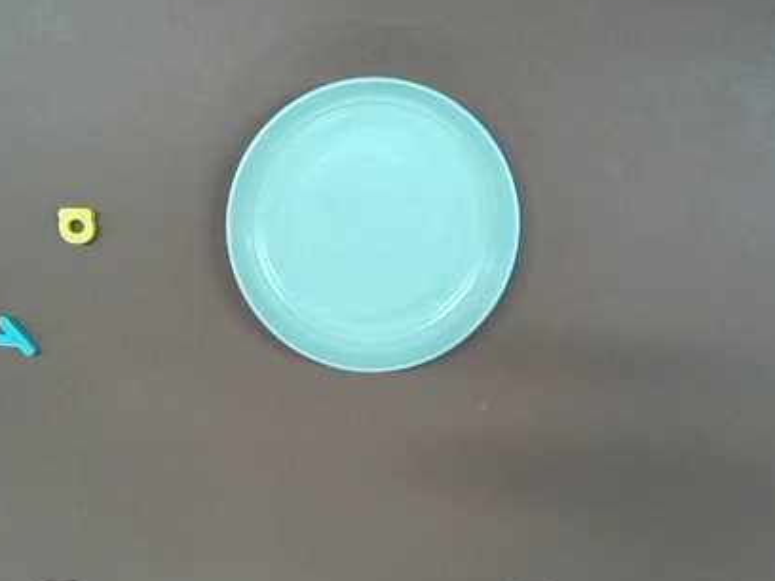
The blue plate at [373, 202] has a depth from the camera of 511 millimetres.
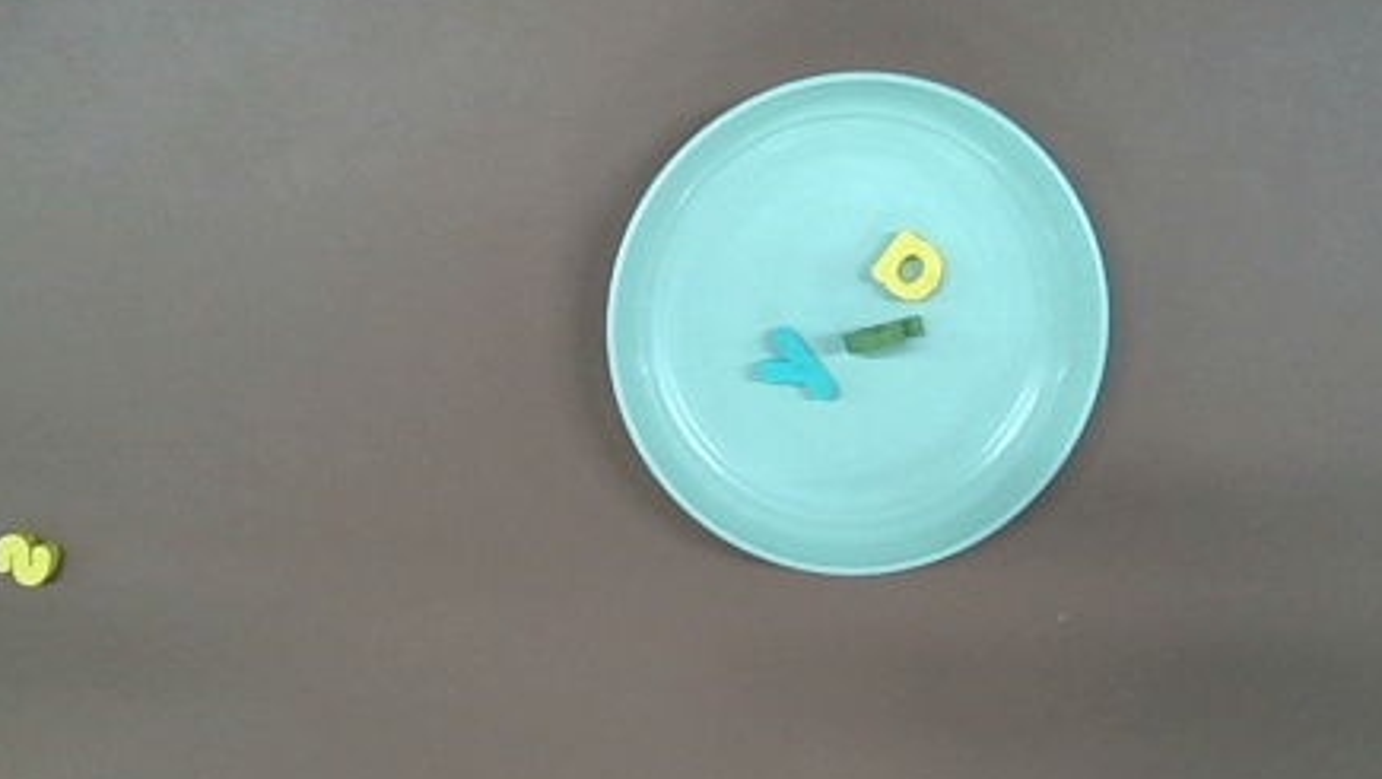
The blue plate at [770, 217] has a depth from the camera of 495 millimetres.
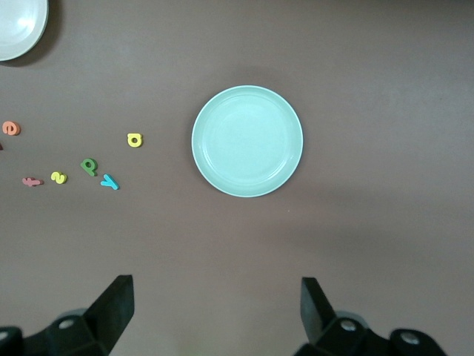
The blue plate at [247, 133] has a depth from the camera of 525 millimetres.
